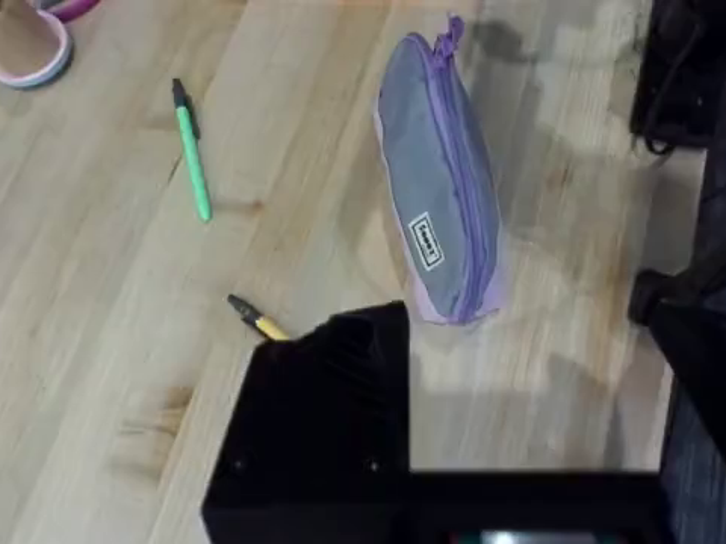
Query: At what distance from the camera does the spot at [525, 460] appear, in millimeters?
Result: 405 mm
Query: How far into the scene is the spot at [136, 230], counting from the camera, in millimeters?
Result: 492 mm
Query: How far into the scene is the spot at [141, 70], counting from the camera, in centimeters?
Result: 54.1 cm
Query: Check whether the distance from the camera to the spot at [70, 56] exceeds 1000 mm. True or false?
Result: false
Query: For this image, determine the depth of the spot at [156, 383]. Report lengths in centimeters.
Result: 45.1 cm
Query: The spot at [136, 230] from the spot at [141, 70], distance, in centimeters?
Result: 16.3 cm
